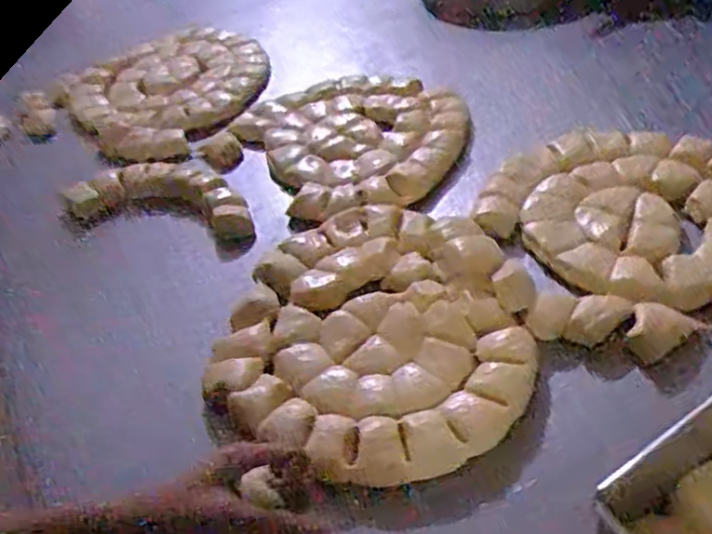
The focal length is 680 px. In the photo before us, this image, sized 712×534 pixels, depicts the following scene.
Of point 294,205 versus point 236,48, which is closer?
point 294,205

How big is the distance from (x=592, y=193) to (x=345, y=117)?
333 mm

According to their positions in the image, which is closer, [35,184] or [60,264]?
[60,264]

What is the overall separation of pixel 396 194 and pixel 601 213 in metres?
0.228

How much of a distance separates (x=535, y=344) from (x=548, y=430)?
8.2 centimetres

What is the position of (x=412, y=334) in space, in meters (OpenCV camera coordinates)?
(0.048, 0.057, 0.575)

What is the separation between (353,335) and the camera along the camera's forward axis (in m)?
0.592

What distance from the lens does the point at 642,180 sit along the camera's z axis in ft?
2.295

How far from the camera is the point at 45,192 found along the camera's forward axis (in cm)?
88.3

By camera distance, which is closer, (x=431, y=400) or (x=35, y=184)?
(x=431, y=400)

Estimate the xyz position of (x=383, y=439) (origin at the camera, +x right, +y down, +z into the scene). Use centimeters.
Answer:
(2.1, 12.9, 51.2)

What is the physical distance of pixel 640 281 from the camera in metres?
0.596

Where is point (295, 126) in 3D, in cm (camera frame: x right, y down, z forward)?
(-7.9, -18.2, 88.9)

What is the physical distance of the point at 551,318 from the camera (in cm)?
57.4

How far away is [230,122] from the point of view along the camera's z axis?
94.5cm

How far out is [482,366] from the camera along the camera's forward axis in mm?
546

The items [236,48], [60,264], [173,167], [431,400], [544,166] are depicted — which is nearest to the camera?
[431,400]

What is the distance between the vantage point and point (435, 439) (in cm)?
50.7

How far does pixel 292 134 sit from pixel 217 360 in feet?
1.293

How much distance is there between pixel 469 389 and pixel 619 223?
23.2 centimetres

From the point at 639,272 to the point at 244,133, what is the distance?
1.814 ft

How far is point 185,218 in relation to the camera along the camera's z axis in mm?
777

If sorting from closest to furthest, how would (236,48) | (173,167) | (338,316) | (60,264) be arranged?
(338,316), (60,264), (173,167), (236,48)
